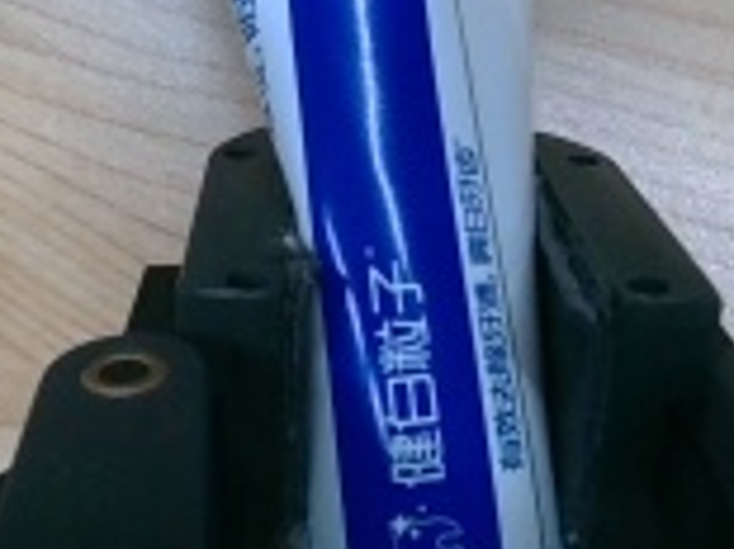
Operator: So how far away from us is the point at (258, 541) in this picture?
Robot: ~8.5 cm.
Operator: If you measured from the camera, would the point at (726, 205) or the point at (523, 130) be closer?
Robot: The point at (523, 130).
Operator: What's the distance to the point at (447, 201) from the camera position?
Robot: ~8.2 cm.
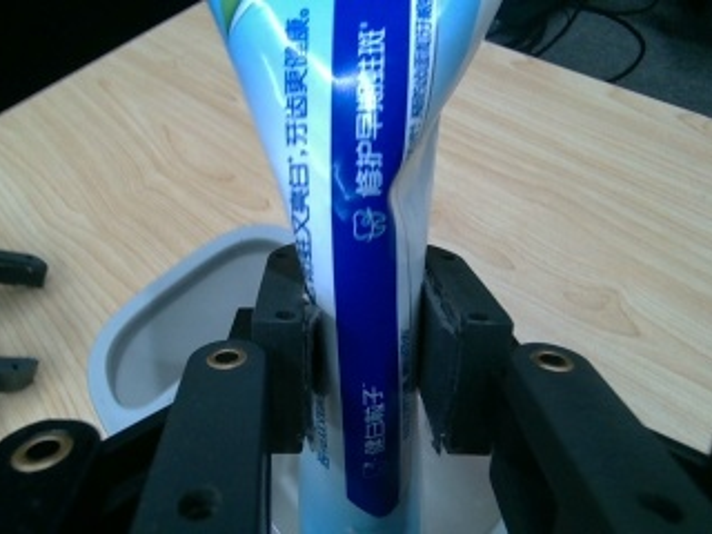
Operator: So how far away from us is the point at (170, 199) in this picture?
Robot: ~32.3 cm.
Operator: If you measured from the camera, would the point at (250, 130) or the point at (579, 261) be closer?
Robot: The point at (579, 261).
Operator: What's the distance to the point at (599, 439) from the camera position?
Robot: ~6.0 cm.
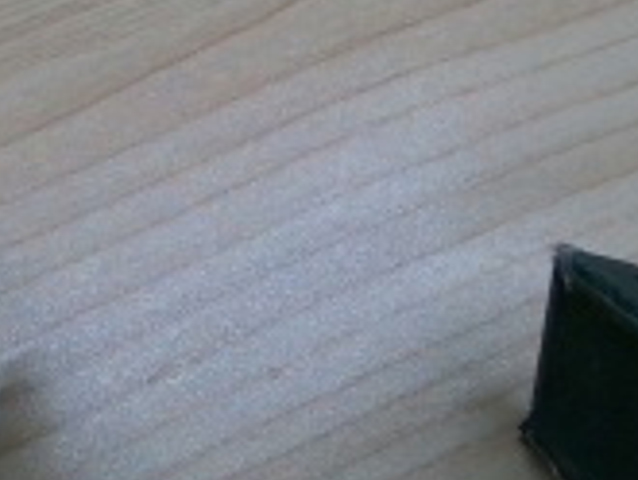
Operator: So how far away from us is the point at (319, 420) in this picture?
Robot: ~10.8 cm.
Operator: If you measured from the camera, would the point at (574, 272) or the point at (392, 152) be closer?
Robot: The point at (574, 272).
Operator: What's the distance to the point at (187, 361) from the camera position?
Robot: ~10.8 cm.
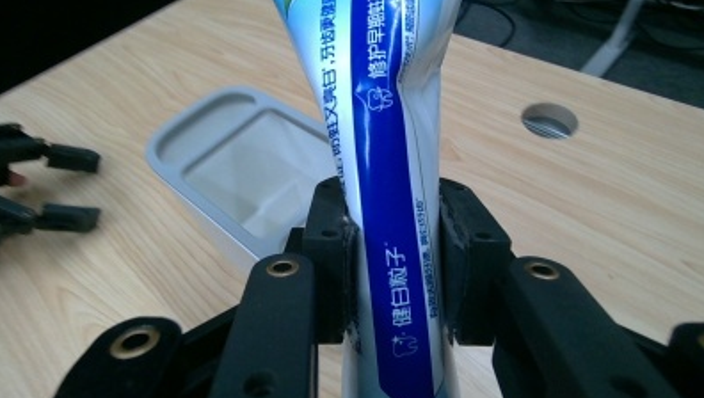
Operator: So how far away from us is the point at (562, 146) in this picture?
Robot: ~33.4 cm.
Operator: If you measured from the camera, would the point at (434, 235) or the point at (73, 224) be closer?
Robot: The point at (434, 235).
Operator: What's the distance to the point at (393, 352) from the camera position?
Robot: ~8.3 cm.
